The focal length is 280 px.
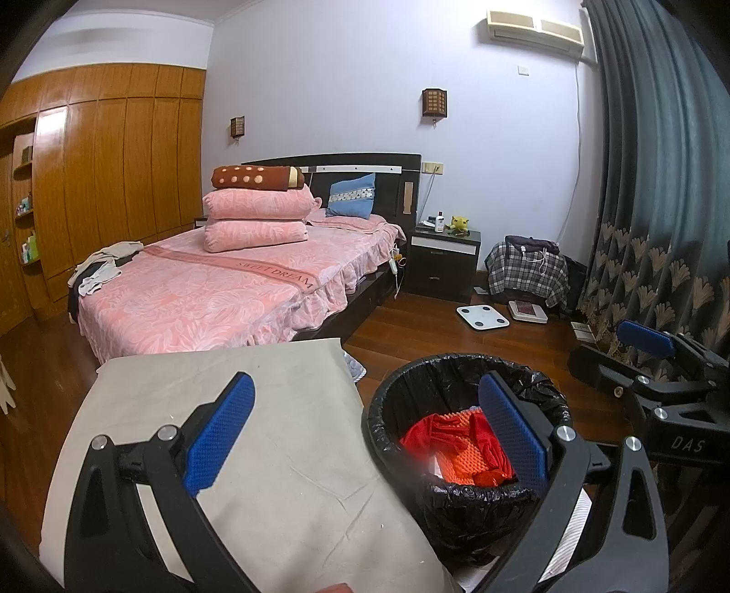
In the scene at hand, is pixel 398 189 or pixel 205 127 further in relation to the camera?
pixel 205 127

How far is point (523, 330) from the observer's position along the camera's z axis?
1612 millimetres

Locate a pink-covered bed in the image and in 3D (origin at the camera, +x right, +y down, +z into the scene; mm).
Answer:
[219,283], at (-585, -66, 1001)

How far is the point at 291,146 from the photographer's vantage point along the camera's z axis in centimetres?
238.6

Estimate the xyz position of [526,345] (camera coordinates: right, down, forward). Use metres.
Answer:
(0.945, 0.269, 1.458)

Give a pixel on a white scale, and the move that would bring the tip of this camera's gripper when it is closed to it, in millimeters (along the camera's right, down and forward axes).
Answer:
(481, 316), offset (754, 75, 1622)

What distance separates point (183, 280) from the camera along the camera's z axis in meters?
1.015

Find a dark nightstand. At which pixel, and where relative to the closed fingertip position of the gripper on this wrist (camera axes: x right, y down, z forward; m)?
[442,260], offset (0.522, -0.310, 1.750)

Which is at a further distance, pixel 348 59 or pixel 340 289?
pixel 348 59

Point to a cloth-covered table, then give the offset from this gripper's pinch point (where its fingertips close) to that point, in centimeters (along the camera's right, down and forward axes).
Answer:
[256, 478], offset (-14.7, 20.2, 16.5)

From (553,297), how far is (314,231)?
178.0 cm

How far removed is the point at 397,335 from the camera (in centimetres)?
157.6

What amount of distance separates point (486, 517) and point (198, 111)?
4.234 metres

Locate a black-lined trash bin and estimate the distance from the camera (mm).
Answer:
[397,410], 460 mm

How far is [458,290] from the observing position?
75.78 inches

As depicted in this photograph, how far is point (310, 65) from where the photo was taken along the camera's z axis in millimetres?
1973

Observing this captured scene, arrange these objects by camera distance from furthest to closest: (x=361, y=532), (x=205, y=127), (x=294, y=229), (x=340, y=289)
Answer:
(x=205, y=127) → (x=294, y=229) → (x=340, y=289) → (x=361, y=532)

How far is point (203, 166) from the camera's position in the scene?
9.548 feet

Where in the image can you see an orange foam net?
(456, 470)

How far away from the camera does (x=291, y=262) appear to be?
4.100 ft

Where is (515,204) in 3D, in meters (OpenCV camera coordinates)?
(1.144, -0.739, 1.857)

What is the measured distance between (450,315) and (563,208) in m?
1.267

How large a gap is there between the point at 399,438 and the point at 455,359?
19.0cm
